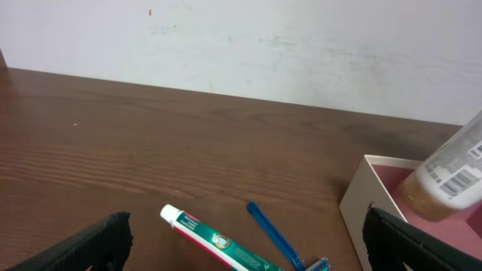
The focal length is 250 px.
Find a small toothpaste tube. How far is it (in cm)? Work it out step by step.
Position in the image: (238, 258)
Edge pixels: (212, 254), (224, 236)
Size in the image = sqrt((224 - 212)^2 + (254 - 236)^2) = 22 px
Actual size: about 2.1 cm
Depth = focal length * actual size / size in the image = 250 * 2.1 / 22 = 23.9 cm
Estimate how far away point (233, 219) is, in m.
0.300
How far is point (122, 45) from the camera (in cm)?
55.4
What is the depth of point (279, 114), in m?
0.562
